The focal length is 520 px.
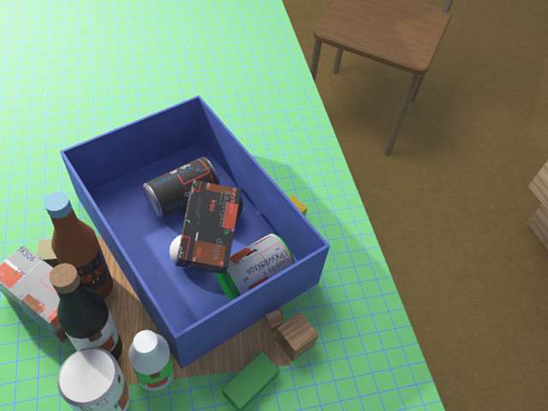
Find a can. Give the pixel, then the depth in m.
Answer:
[93, 382], 0.642 m

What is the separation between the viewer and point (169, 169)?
0.98 m

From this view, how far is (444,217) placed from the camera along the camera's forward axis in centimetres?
201.5

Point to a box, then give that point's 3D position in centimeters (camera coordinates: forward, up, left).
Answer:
(32, 289), at (74.4, -12.1, 34.6)

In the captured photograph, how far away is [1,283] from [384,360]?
57.9 cm

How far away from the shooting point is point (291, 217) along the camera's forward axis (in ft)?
2.73

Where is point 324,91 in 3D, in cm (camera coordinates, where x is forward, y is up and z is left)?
(239.0, 52.6, -23.4)

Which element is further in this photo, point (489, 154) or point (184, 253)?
point (489, 154)

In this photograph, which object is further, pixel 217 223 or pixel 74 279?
pixel 217 223

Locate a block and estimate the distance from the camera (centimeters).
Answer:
(296, 336), 76.6 centimeters

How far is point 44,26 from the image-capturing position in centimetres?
121.3

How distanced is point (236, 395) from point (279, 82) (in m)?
0.69

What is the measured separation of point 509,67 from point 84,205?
2.38m

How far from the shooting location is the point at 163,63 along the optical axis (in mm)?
1166

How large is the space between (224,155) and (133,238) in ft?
0.73

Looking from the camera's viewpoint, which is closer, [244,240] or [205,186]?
[205,186]

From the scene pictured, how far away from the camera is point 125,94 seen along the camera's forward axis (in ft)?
3.61

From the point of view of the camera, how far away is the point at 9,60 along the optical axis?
113.5 centimetres

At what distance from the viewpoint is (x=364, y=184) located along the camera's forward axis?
81.93 inches

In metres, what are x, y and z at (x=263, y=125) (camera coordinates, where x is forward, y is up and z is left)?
(1.077, 0.166, 0.022)
